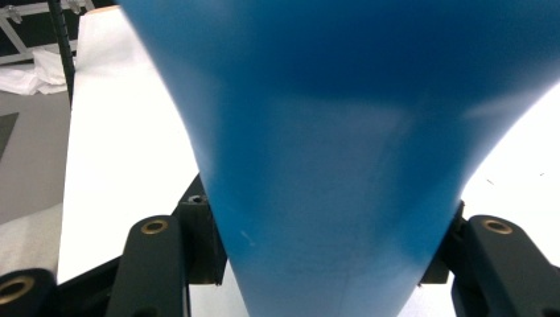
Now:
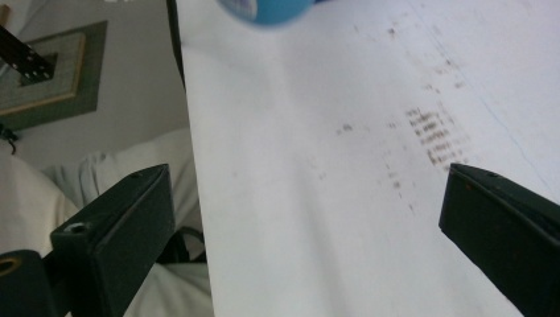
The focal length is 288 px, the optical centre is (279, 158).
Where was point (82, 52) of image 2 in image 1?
out of view
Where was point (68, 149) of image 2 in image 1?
out of view
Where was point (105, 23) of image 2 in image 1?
[15, 114]
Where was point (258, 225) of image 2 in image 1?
hidden
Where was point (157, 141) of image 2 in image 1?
[36, 214]
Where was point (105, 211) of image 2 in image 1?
on the gripper
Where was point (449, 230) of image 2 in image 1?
on the gripper
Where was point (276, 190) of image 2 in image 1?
hidden
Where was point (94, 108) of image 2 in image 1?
out of view
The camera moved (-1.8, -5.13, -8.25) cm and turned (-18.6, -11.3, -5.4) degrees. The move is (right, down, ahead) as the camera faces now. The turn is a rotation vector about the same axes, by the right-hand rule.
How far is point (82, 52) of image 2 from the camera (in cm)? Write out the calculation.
In image 1: out of view, so can't triangulate
Estimated depth ≈ 143.1 cm
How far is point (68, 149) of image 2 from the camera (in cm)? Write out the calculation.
In image 1: out of view, so can't triangulate
Estimated depth ≈ 119.1 cm
